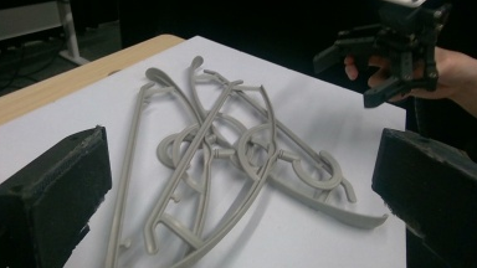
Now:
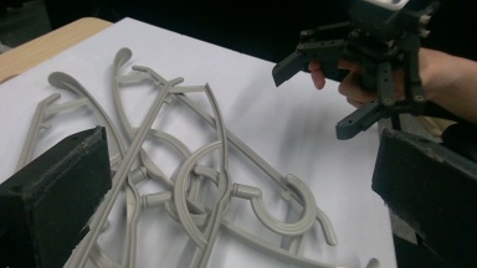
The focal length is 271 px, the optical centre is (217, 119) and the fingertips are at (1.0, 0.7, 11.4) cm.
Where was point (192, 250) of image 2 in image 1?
[248, 187]
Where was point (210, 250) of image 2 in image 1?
[260, 187]
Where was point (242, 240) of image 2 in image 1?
[284, 190]
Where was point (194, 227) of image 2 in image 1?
[251, 170]
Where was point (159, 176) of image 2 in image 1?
[225, 142]
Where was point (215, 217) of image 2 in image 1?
[265, 169]
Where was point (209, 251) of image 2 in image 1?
[259, 187]
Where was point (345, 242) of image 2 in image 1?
[364, 204]
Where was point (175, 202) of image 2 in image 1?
[238, 155]
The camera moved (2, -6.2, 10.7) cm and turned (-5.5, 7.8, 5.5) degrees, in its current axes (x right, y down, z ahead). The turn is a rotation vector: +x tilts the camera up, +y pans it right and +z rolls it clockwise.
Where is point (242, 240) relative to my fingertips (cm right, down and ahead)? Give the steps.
Same point in image 1: (284, 190)
Lens distortion: small
Without the rotation = (284, 190) rotated by (5.5, -7.8, -5.5) degrees = (250, 157)
Disparity in y = 157 - 240 = -83 px
Pixels from centre = 157 - 119 = 38 px
Depth = (focal length · move down - pixels from centre · move ahead) / disparity = (271 · (-6.2) - 38 · 10.7) / (-83) = (-1680.2 - 406.6) / (-83) = -2086.8 / (-83) = 25.1 cm
Right of the camera = (x - centre x) · depth / focal length = (242 - 217) · 25.1 / 271 = 2.3 cm
Down from the camera = (y - centre y) · depth / focal length = (240 - 119) · 25.1 / 271 = 11.2 cm
Offset = (right, down, depth) - fingertips = (2.3, 11.2, 25.1) - (1.0, 0.7, 11.4) = (1.3, 10.5, 13.7) cm
Between the fingers? no
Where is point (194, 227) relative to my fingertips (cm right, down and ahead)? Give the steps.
Same point in image 1: (251, 170)
Lens distortion: small
Without the rotation = (251, 170) rotated by (5.5, -7.8, -5.5) degrees = (217, 141)
Disparity in y = 141 - 227 = -86 px
Pixels from centre = 141 - 119 = 22 px
Depth = (focal length · move down - pixels from centre · move ahead) / disparity = (271 · (-6.2) - 22 · 10.7) / (-86) = (-1680.2 - 235.4) / (-86) = -1915.6 / (-86) = 22.3 cm
Right of the camera = (x - centre x) · depth / focal length = (194 - 217) · 22.3 / 271 = -1.9 cm
Down from the camera = (y - centre y) · depth / focal length = (227 - 119) · 22.3 / 271 = 8.9 cm
Offset = (right, down, depth) - fingertips = (-1.9, 8.9, 22.3) - (1.0, 0.7, 11.4) = (-2.9, 8.2, 10.9) cm
Between the fingers? no
